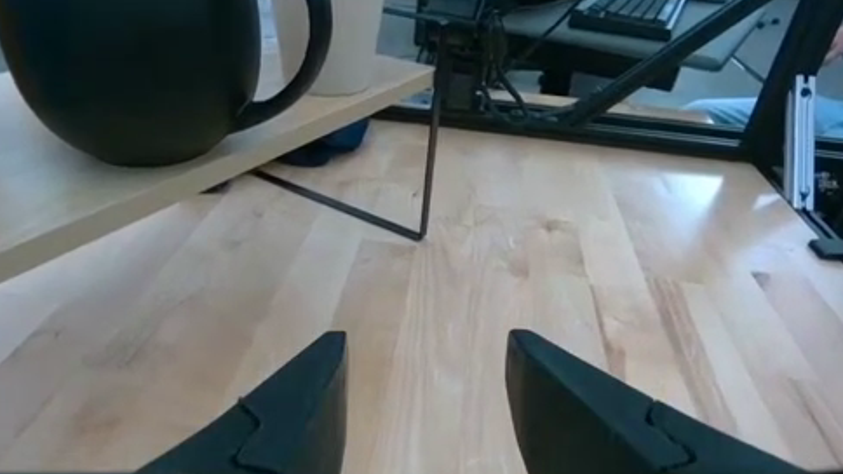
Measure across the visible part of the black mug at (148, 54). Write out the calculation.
True size ≈ 12.3 cm
Edges: (4, 54), (326, 54)
Apparent size = 326 − 4 = 322 px
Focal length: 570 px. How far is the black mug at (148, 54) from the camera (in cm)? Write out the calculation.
Depth = focal length × true size / apparent size = 570 × 12.3 / 322 = 21.8 cm
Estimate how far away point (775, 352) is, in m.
0.396
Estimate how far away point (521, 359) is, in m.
0.097
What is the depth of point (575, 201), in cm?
57.5
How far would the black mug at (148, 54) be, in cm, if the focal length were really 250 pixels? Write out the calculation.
Depth = focal length × true size / apparent size = 250 × 12.3 / 322 = 9.5 cm
